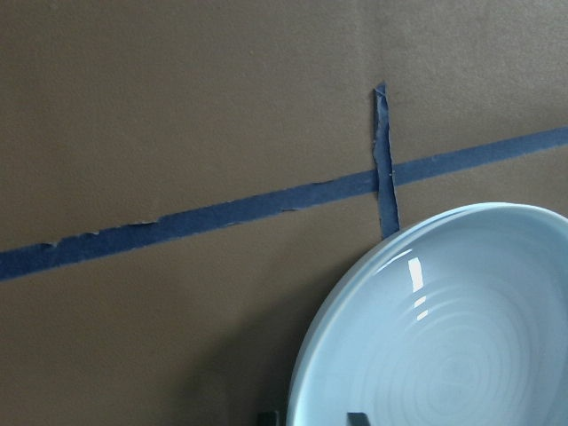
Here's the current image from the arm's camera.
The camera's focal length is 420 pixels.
pixel (361, 101) z distance from camera (m): 0.18
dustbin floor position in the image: Can't see any dustbin floor
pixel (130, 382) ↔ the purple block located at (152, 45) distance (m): Can't see any purple block
